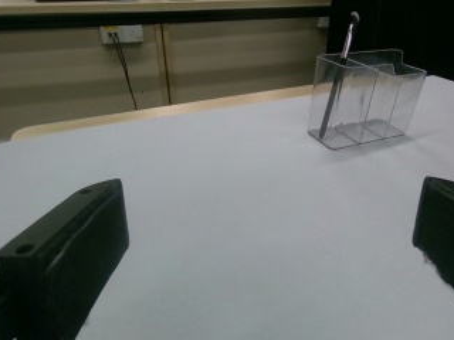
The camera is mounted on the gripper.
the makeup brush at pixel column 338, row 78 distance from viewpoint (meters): 0.34
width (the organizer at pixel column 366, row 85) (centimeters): 13
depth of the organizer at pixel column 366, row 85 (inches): 13
